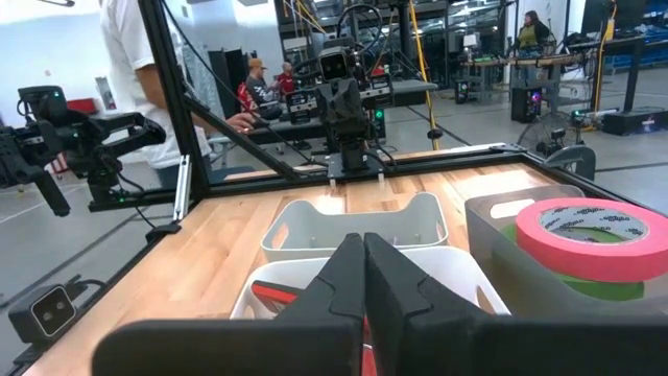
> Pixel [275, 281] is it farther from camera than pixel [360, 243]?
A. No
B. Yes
B
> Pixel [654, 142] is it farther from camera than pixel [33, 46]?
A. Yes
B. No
B
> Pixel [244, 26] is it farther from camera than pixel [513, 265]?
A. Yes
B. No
A
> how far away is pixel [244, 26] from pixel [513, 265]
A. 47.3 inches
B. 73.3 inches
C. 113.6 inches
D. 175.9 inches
D
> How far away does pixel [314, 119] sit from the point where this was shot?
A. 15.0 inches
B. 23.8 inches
B
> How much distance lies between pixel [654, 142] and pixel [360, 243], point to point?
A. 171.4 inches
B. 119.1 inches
A
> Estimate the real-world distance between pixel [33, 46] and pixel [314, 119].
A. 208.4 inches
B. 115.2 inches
A
